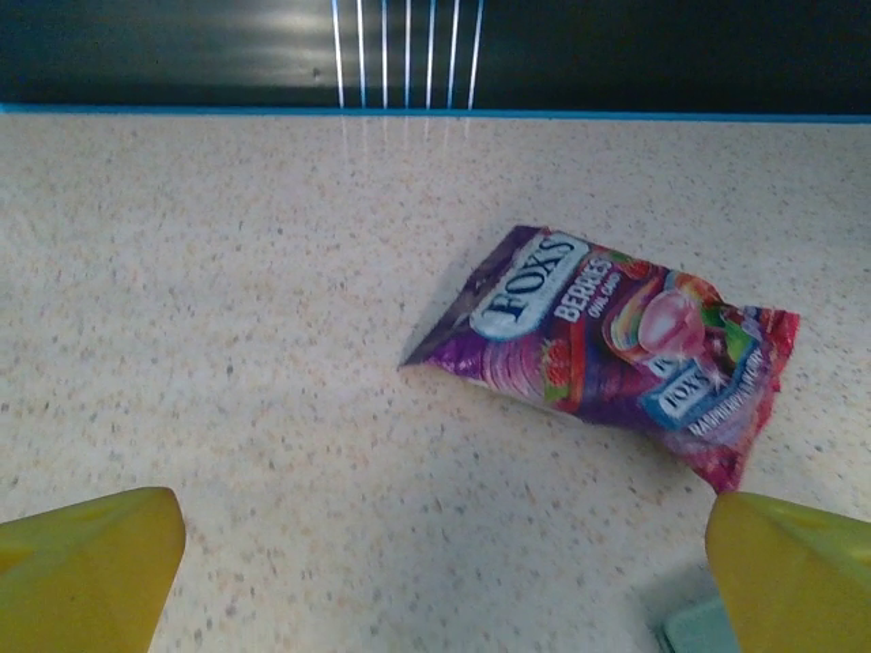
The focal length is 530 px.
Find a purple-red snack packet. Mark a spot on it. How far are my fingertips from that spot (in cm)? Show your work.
Where the fingertips would meet: pixel (442, 520), depth ≈ 9.3 cm
Purple-red snack packet: pixel (591, 332), depth ≈ 23.6 cm
Forward = object depth − fingertip depth = 23.6 − 9.3 = 14.3 cm
Right of the fingertips ≈ 6.8 cm
Down from the fingertips ≈ -3.1 cm
Distance = √(forward² + right² + down²) = √(14.3² + 6.8² + (-3.1)²) = 16.1 cm
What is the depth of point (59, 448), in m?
0.23
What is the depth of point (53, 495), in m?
0.21
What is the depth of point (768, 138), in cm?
43.8
